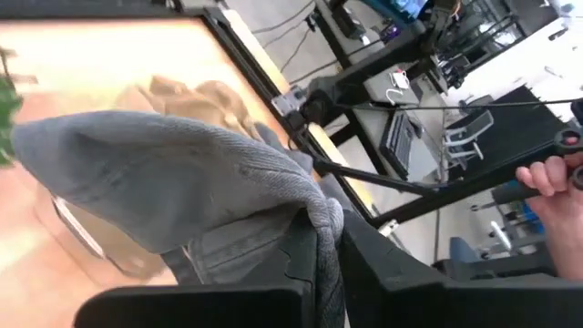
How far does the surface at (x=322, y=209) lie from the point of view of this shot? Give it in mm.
about 95 mm
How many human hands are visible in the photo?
There is one human hand visible.
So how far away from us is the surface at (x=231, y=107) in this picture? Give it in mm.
about 377 mm
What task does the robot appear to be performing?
Picking up a grey fabric item
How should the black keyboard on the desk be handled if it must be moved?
It should be lifted by its edges, without pressing any of its keys.
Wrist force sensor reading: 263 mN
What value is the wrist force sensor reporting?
The wrist force sensor is reporting 263 mN.
